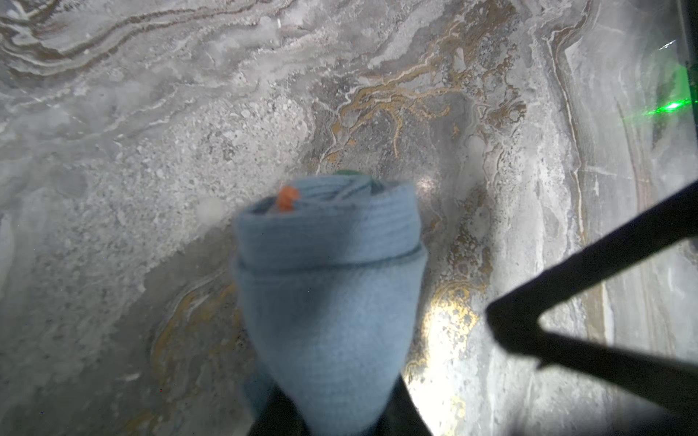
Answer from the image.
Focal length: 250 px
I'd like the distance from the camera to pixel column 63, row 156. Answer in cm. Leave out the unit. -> 9.3
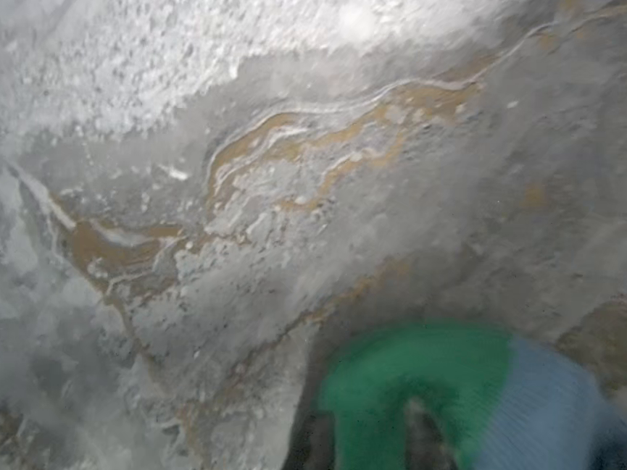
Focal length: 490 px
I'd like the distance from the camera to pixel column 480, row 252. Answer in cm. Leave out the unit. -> 15.5
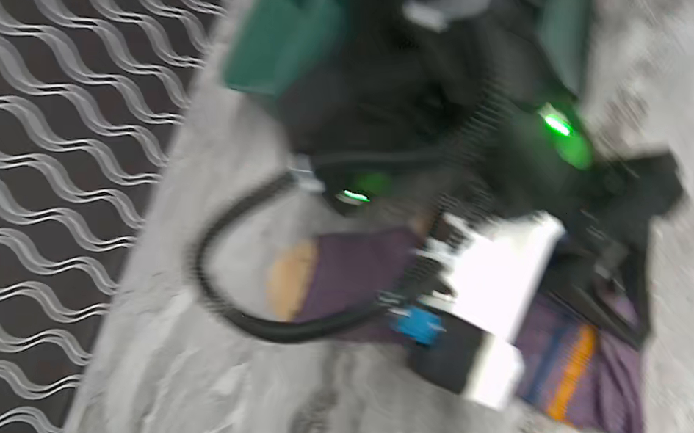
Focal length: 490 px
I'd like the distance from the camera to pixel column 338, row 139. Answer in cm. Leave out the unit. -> 24.0
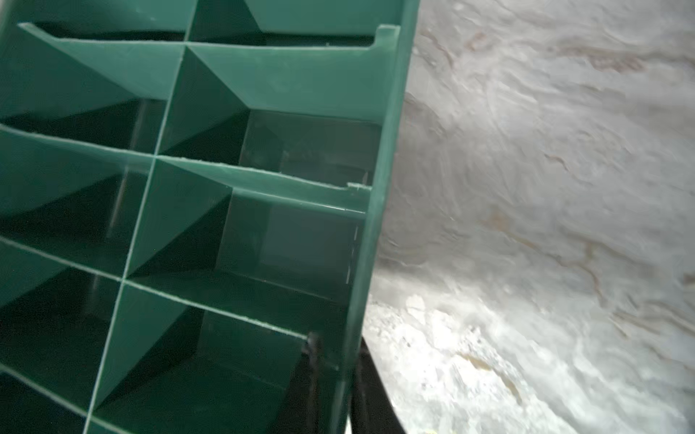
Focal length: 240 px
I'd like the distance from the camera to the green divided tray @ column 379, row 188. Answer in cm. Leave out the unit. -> 8.1
